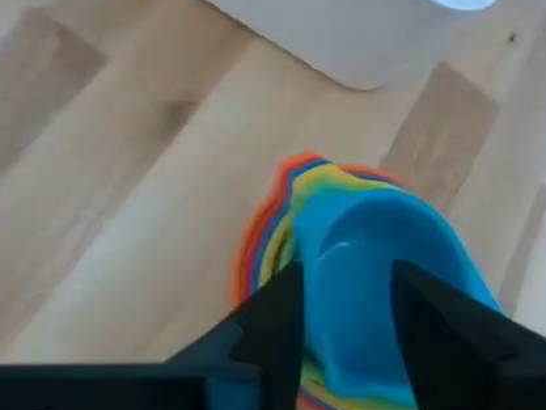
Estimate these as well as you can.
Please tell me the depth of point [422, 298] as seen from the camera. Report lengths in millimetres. 80 mm
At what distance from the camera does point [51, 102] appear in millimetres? 198 mm
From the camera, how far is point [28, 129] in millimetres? 193 mm
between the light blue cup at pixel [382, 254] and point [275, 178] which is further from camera Point [275, 178]
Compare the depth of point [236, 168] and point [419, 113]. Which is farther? Point [419, 113]
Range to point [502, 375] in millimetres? 54 mm
